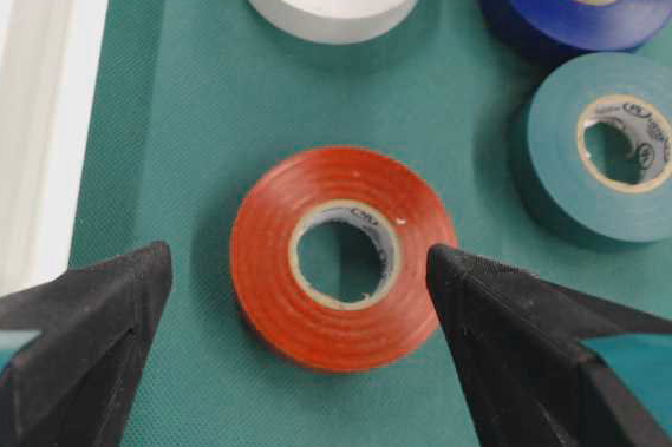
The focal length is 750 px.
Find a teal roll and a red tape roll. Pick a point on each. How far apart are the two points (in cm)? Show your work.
Teal roll: at (620, 91), depth ≈ 26.3 cm
Red tape roll: at (353, 185), depth ≈ 24.3 cm
Gap across the image ≈ 10.2 cm
Depth gap = 26.3 − 24.3 = 2.0 cm
Straight-line distance = √(gap across the image² + depth gap²) = √(10.2² + 2.0²) = 10.4 cm
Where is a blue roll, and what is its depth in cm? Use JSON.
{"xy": [552, 24], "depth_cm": 26.8}
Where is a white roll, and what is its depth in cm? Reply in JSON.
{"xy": [321, 0], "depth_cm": 26.0}
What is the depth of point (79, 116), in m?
0.212
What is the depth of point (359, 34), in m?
0.271
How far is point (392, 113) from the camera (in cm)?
27.1
